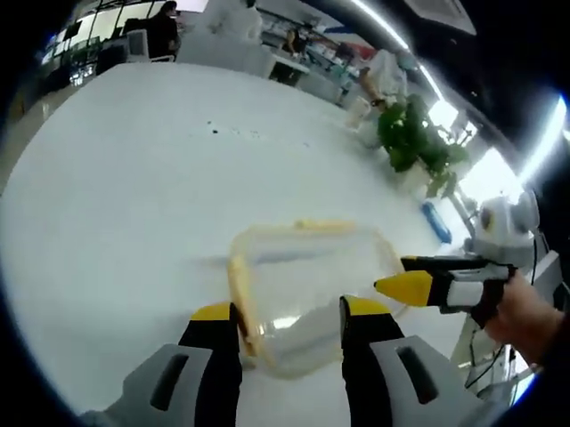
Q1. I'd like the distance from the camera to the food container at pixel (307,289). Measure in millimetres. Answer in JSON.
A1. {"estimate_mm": 179}

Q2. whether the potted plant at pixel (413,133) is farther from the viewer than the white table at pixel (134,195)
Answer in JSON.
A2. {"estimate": true}

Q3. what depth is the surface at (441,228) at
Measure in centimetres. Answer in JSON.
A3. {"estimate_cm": 51.5}

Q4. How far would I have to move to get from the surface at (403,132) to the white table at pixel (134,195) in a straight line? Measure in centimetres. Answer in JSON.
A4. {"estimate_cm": 64.7}

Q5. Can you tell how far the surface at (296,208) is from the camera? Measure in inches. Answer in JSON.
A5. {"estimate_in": 10.6}

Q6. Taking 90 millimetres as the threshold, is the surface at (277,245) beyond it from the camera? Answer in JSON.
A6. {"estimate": true}

